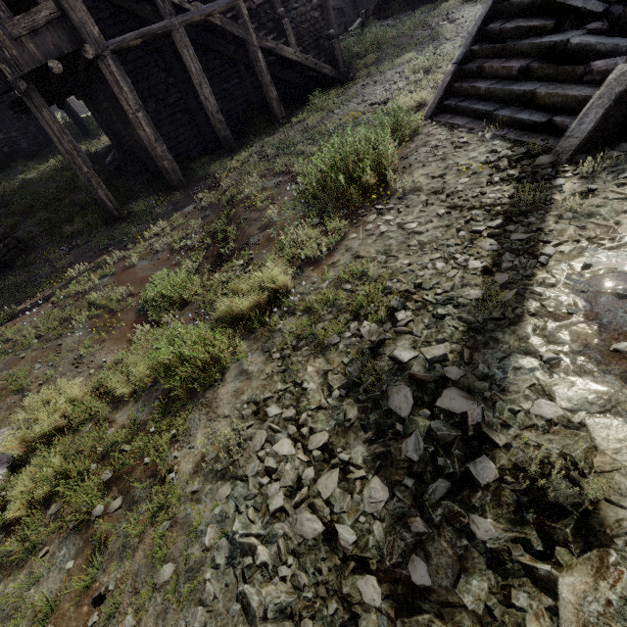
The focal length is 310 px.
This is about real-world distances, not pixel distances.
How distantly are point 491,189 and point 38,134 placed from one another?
82.3ft

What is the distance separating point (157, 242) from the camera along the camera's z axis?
8.22 m

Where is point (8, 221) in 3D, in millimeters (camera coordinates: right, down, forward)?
(-12799, -3842, 13148)

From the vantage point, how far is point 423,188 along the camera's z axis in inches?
187

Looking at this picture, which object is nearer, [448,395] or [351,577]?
[351,577]

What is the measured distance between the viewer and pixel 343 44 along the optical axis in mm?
17906

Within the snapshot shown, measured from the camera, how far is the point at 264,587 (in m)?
1.93

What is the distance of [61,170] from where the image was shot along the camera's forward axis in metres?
16.1

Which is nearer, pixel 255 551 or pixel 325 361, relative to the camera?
pixel 255 551

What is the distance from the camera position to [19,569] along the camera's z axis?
8.58 feet

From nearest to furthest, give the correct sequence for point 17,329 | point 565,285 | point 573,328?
point 573,328
point 565,285
point 17,329

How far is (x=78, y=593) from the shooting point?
7.55ft

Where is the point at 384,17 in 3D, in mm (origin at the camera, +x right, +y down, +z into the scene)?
(6043, -25213, 26672)

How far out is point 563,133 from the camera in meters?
4.25

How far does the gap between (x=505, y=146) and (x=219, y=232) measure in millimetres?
5821

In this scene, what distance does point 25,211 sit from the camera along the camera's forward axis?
13859mm

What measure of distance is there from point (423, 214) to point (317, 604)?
13.7 ft

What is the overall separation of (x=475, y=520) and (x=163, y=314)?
5463 millimetres

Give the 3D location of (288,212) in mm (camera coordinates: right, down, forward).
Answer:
(-459, -1862, 5758)

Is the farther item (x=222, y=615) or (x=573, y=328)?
(x=573, y=328)

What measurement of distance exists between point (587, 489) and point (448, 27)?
1778cm

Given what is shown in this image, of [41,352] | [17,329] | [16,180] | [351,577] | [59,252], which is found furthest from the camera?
[16,180]

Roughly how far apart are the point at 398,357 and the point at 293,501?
4.47 ft
